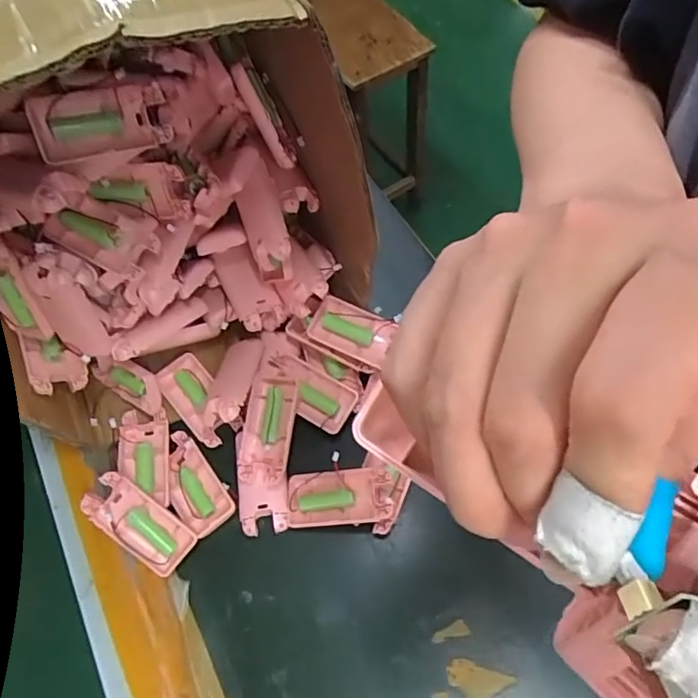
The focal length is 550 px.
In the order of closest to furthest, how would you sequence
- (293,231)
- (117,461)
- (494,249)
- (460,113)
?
(494,249), (117,461), (293,231), (460,113)

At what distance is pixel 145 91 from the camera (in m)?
0.415

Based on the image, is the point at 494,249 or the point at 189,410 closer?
the point at 494,249

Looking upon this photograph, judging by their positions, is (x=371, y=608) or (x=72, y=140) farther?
(x=371, y=608)

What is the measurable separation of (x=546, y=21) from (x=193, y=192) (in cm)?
29.3

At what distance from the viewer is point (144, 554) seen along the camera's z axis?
456 mm

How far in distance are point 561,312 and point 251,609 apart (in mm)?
426

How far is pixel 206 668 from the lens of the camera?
430mm

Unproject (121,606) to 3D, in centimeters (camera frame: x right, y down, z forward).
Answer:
(-18.4, 20.9, 44.5)

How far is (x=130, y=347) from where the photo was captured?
18.28 inches

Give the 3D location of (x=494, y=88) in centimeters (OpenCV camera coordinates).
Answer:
(43.6, -78.2, 164.8)

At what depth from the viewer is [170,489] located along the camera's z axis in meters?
0.497

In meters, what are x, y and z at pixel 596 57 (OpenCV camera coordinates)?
(0.113, -0.134, 0.252)

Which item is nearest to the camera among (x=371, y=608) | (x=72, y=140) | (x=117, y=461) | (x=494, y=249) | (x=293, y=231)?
(x=494, y=249)

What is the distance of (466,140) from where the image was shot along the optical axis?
66.24 inches

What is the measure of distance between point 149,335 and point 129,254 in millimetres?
72

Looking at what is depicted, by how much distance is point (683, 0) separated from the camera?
0.215 metres

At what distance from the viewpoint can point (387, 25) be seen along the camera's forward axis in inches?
42.55

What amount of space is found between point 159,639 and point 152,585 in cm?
4.6

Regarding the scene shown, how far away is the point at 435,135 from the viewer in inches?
63.39

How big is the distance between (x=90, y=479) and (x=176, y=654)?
166 mm

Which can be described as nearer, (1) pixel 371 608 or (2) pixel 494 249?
(2) pixel 494 249

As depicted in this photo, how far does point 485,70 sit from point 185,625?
63.40 inches
